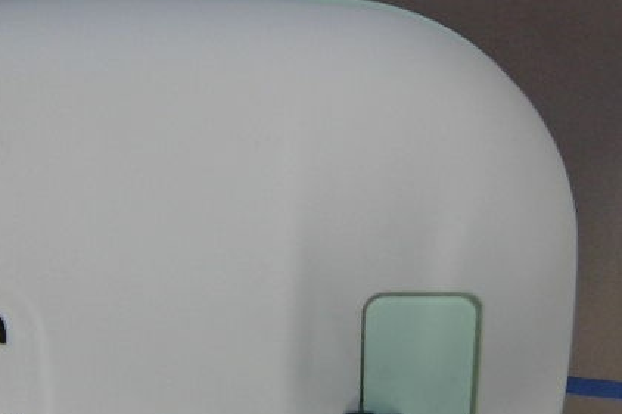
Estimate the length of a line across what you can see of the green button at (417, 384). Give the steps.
Actual size ≈ 2.5 cm
Edges: (361, 383), (475, 386)
Size in pixels = √((475 − 361)² + (386 − 383)²) = 114 px
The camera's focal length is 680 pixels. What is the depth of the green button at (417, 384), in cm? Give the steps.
Depth = focal length × actual size ÷ size in pixels = 680 × 2.5 ÷ 114 = 14.9 cm
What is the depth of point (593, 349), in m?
0.343
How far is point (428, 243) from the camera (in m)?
0.142
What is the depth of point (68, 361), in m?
0.148
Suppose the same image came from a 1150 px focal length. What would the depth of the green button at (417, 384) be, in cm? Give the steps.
Depth = focal length × actual size ÷ size in pixels = 1150 × 2.5 ÷ 114 = 25.2 cm
